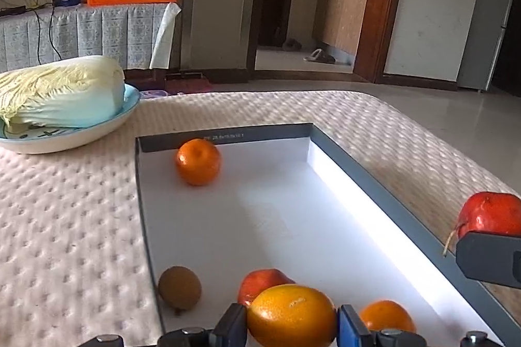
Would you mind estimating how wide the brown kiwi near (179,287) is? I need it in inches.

1.1 in.

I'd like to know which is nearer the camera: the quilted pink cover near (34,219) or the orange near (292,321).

The orange.

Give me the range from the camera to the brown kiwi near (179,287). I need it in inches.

8.3 in.

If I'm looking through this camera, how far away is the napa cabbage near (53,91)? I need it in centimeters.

34.8 cm.

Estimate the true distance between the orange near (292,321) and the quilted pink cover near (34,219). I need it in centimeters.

25.3 cm.

